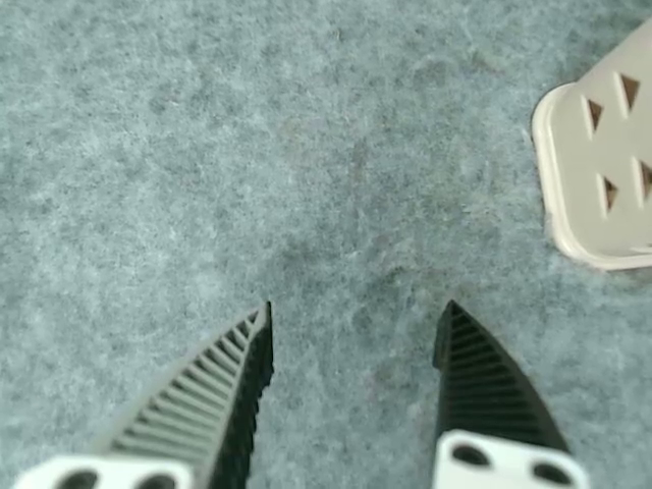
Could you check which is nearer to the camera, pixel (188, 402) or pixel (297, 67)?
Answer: pixel (188, 402)
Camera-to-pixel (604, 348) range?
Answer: 0.157 m
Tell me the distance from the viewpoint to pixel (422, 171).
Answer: 0.162 m
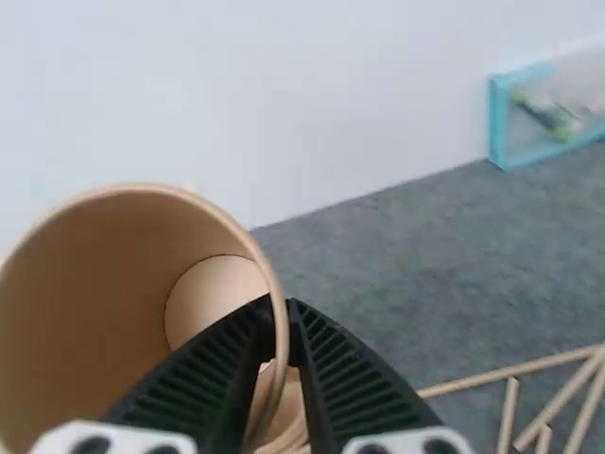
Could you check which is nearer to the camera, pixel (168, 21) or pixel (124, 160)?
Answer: pixel (168, 21)
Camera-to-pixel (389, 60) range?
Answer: 0.445 m
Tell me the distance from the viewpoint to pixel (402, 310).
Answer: 0.434 m
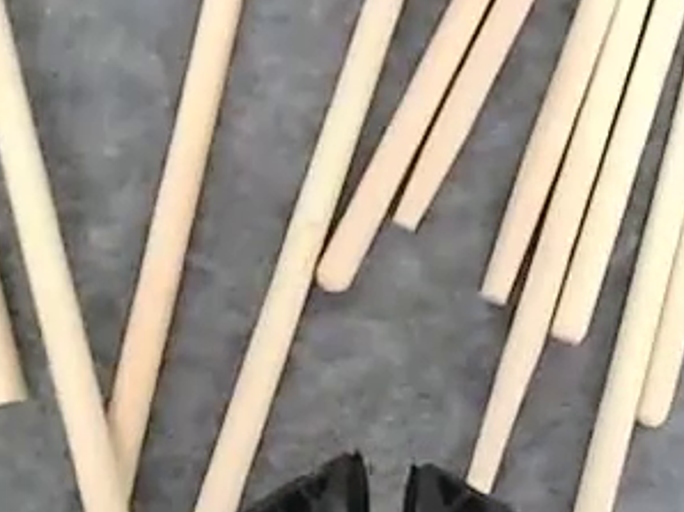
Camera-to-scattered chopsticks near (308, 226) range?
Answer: 0.161 m
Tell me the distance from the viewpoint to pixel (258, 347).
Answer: 0.158 m
